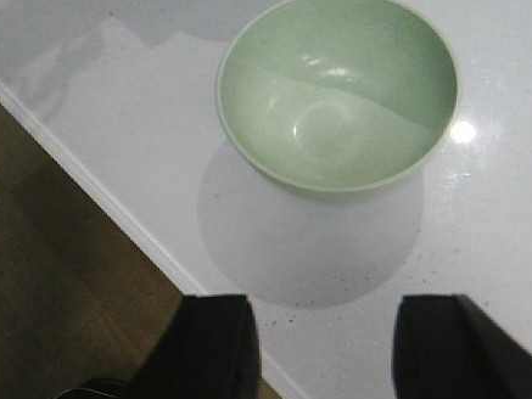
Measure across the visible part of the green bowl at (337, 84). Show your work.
Physical span ≈ 13.1 cm
Edge pixels: (218, 91), (457, 91)
Apparent span = 457 - 218 = 239 px
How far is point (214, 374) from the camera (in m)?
0.088
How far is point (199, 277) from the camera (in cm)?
35.1
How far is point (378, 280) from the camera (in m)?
0.349
